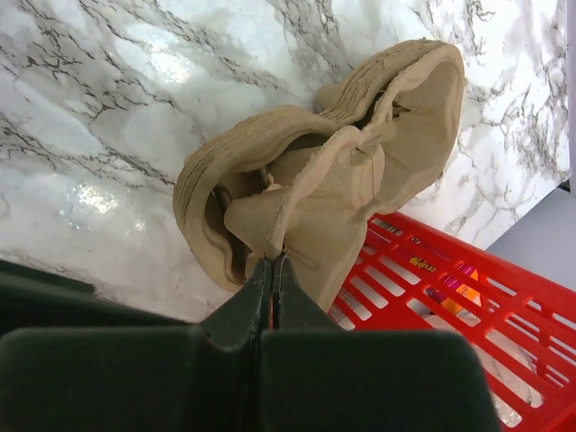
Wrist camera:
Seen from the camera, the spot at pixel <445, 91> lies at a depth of 21.2 cm.
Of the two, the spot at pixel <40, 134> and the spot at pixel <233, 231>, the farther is the spot at pixel <40, 134>.
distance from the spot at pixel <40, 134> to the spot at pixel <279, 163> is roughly 14.9 cm
